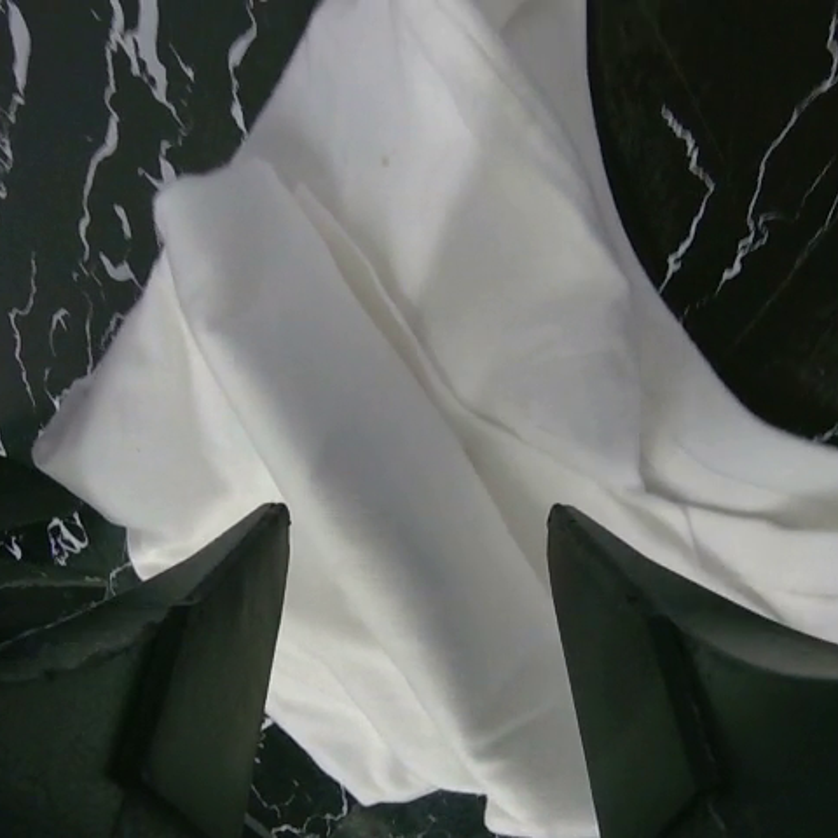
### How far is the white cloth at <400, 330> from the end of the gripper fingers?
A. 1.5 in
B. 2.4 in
B.

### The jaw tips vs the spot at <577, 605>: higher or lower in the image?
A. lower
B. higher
B.

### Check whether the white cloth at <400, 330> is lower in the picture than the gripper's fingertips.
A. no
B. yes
A.

